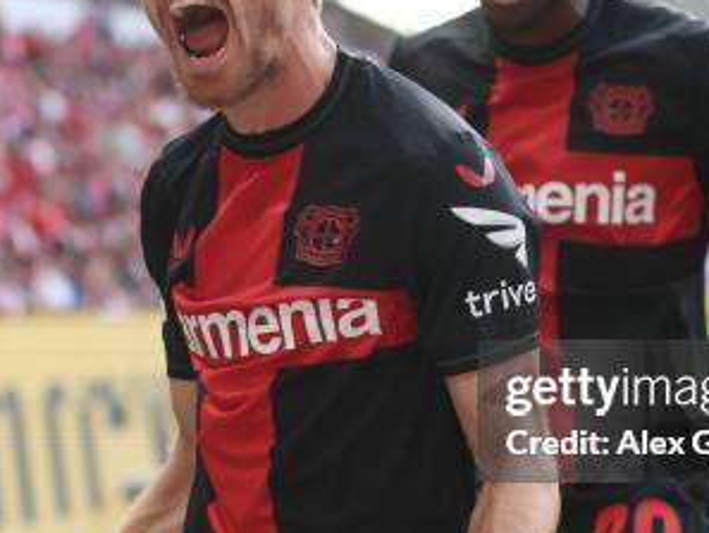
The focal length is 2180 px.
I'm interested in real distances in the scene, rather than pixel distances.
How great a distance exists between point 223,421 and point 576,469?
1440mm

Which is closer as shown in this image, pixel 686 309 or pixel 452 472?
pixel 452 472

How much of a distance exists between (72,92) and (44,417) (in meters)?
9.66

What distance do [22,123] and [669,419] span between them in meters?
15.2

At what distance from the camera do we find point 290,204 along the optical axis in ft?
10.8

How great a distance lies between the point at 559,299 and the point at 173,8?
1764 mm

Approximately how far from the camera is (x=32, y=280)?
56.0 feet

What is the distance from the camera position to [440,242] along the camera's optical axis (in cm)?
317

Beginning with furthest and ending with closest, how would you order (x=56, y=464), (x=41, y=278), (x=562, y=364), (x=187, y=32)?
1. (x=41, y=278)
2. (x=56, y=464)
3. (x=562, y=364)
4. (x=187, y=32)

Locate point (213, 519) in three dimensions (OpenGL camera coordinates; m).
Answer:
(-0.22, -0.40, -3.40)

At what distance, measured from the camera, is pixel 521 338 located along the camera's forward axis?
3178mm

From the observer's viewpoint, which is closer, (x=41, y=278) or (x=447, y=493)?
(x=447, y=493)

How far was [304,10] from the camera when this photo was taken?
10.7 feet

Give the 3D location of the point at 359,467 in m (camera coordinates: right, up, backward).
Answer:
(0.01, -0.30, -3.25)

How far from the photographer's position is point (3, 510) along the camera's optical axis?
11832 millimetres

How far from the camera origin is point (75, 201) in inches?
740

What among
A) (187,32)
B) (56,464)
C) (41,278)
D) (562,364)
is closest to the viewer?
(187,32)

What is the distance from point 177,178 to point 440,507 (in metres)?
0.70

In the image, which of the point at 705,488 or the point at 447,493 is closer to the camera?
the point at 447,493

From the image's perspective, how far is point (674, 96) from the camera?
4.70 meters

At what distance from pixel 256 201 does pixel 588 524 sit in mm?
1515

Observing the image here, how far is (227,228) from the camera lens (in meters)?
3.38

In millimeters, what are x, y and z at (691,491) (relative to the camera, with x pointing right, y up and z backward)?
(715, -477, -4628)
